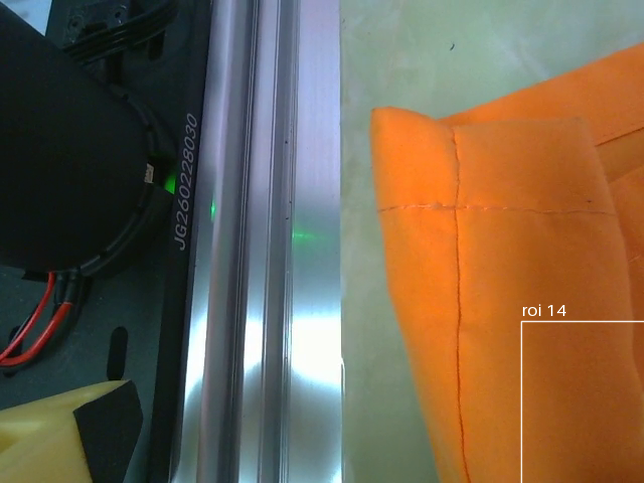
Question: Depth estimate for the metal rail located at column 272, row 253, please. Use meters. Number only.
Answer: 0.125

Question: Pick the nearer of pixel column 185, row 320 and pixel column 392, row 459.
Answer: pixel column 392, row 459

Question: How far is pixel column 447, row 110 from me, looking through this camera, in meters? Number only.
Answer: 0.119

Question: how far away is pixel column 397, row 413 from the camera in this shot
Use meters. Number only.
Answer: 0.102

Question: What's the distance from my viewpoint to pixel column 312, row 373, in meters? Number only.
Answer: 0.113

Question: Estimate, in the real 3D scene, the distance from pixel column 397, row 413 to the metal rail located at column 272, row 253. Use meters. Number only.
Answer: 0.059

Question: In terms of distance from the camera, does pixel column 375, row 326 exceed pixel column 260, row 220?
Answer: nope

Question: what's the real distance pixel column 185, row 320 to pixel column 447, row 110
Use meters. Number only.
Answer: 0.104

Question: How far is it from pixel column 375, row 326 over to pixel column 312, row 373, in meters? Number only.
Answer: 0.023

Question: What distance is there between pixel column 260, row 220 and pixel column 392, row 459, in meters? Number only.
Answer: 0.080

